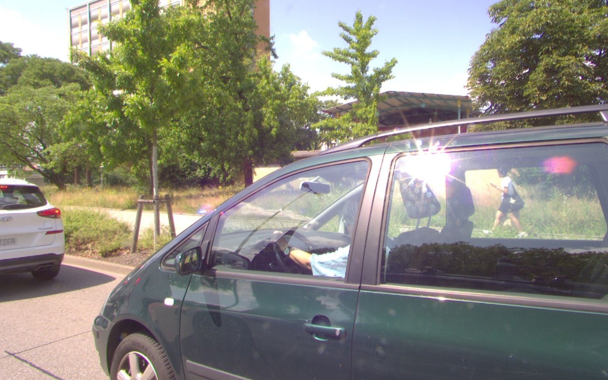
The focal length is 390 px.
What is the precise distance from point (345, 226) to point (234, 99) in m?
6.48

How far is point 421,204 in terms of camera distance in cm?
170

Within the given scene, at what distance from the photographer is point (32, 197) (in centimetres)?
667

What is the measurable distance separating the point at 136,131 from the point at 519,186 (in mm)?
7778

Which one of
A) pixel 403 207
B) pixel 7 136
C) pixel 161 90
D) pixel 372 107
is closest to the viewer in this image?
pixel 403 207

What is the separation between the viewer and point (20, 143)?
109 ft

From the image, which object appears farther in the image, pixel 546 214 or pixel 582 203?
pixel 546 214

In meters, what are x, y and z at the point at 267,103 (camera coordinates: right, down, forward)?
(-1.77, -4.15, 19.53)

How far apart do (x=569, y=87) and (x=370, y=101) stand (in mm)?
7185

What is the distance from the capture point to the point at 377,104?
1635cm

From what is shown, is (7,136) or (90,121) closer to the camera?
(90,121)

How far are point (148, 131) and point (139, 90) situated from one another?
77cm

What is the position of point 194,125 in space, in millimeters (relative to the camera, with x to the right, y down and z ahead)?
(-5333, -3008, 19454)

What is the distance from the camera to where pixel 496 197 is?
4.69 feet

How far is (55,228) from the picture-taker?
6278 millimetres

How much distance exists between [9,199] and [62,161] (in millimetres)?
24024

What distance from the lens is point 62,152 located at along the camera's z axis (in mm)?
26461

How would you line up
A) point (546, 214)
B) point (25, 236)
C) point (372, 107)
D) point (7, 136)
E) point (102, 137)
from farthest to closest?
1. point (7, 136)
2. point (102, 137)
3. point (372, 107)
4. point (25, 236)
5. point (546, 214)

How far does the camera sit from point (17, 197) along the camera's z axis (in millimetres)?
6655

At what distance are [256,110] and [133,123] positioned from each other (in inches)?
551

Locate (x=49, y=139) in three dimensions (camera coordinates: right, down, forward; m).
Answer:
(-18.67, -3.61, 29.81)

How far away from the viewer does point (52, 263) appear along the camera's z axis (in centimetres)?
621

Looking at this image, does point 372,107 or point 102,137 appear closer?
point 372,107
